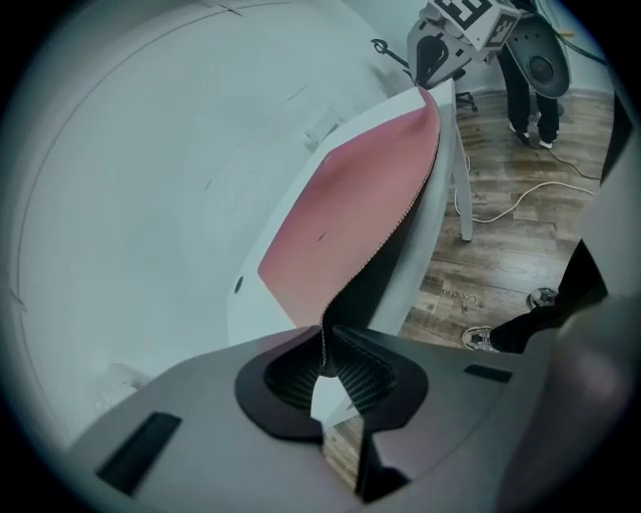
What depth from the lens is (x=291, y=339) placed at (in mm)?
82

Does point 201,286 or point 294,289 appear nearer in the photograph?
point 294,289

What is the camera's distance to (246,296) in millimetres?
387

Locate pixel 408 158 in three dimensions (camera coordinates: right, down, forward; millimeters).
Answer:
(112, -124, 162)

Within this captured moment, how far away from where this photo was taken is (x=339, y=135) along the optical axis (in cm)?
51.1

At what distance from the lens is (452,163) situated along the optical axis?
0.142 metres

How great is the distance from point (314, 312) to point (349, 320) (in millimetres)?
59

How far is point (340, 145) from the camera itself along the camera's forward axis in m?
0.406

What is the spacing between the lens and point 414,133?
6.91 inches

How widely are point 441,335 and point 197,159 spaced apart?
142.4 centimetres

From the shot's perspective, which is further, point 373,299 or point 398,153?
point 398,153

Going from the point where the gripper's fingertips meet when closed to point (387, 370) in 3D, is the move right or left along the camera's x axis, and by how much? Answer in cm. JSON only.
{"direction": "right", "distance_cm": 2.1}

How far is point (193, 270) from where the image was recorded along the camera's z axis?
566mm

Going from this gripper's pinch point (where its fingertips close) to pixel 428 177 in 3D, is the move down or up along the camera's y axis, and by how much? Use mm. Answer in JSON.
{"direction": "up", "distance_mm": 139}

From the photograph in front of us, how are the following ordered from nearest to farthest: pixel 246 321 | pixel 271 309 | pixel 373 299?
pixel 373 299 < pixel 271 309 < pixel 246 321

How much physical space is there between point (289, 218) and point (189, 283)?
23.46 inches

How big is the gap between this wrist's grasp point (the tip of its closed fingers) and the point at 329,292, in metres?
0.055

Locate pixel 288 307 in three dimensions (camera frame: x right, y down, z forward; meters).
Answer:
(-0.048, 0.076, 0.207)

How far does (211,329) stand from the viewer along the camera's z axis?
0.625m

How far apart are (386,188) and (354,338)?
6.57 inches

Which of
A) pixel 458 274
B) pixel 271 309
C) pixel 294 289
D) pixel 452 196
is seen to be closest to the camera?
pixel 294 289

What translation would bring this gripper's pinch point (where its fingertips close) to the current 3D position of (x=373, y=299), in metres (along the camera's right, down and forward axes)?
(0.034, -0.016, 0.009)

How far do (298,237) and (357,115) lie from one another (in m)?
1.318

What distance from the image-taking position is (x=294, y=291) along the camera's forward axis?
0.214 meters

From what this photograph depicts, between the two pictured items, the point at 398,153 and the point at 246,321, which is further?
the point at 246,321

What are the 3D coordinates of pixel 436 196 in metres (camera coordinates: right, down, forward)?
(0.123, -0.062, 0.135)

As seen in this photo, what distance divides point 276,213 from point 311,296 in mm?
465
